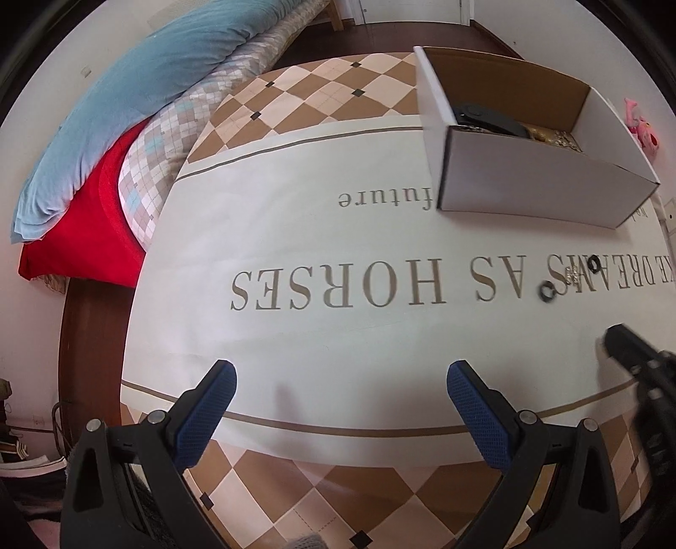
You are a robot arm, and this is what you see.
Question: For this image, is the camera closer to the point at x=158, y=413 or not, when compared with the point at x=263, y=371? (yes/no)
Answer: Yes

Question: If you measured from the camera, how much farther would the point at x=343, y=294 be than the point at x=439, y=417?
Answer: About 0.03 m

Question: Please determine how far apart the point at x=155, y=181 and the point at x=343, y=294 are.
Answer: About 0.30 m

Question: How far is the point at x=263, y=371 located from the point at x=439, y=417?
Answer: About 0.11 m

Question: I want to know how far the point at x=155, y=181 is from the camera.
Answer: About 0.26 m

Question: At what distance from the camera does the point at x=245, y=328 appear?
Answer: About 0.17 m

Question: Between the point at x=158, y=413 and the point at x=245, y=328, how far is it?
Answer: About 0.10 m

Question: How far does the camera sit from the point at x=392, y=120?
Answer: About 0.20 m

